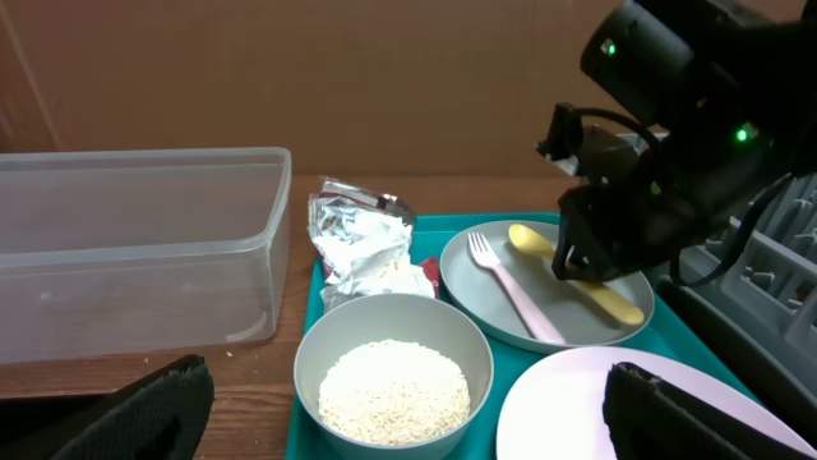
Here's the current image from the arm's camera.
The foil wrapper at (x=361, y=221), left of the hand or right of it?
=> Left.
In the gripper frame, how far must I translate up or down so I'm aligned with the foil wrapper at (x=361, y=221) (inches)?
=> Down 4in.
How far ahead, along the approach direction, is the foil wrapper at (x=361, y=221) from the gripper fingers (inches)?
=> 11in.
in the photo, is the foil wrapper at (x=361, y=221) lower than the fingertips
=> No.
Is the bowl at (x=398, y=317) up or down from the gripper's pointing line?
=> Down.
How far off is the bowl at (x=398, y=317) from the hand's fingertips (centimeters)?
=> 21cm.
